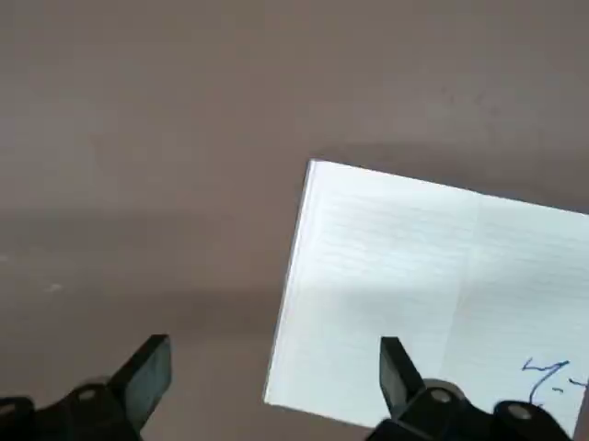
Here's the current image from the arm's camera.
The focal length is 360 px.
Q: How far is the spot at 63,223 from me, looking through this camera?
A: I'd estimate 27.8 centimeters.
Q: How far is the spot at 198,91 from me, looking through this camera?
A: I'd estimate 27.1 centimeters.
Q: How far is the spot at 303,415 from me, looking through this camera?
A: I'd estimate 31.3 centimeters.
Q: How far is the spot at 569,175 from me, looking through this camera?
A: I'd estimate 29.7 centimeters.
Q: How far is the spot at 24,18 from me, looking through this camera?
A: I'd estimate 25.7 centimeters.
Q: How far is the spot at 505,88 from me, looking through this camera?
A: I'd estimate 28.4 centimeters.
